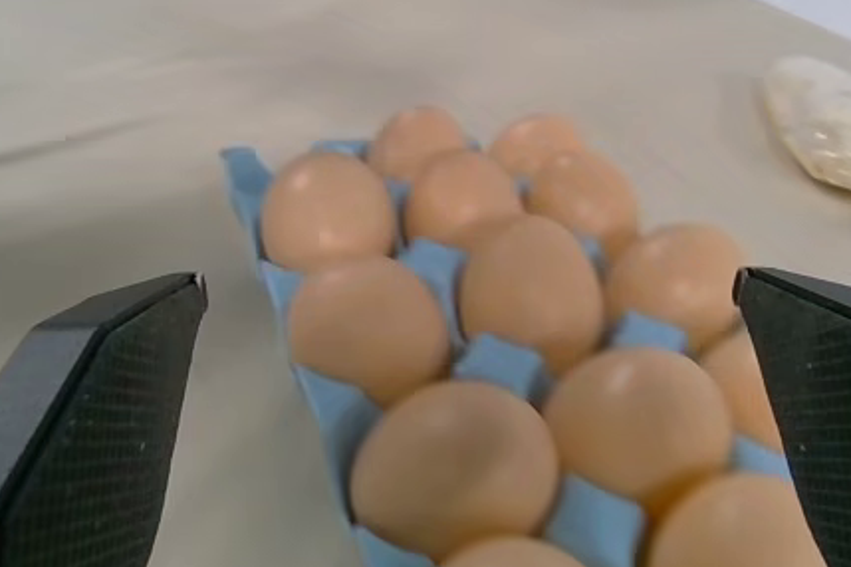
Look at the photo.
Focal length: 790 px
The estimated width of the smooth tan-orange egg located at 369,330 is 4.3 cm.
